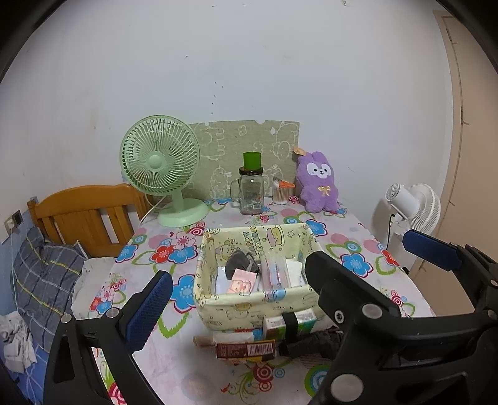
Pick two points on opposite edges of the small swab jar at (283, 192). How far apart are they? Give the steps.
Physical size: about 6.9 cm
Opposite edges: (272, 190), (291, 195)
Size in the image = sqrt((291 - 272)^2 + (195 - 190)^2) = 20 px
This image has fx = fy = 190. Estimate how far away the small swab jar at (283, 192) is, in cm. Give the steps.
Depth = focal length * physical size / size in the image = 190 * 6.9 / 20 = 65.5 cm
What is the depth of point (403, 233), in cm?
63.5
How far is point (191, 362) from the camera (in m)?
0.212
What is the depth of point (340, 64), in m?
0.495
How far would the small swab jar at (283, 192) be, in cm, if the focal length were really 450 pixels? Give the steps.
Depth = focal length * physical size / size in the image = 450 * 6.9 / 20 = 155.2 cm
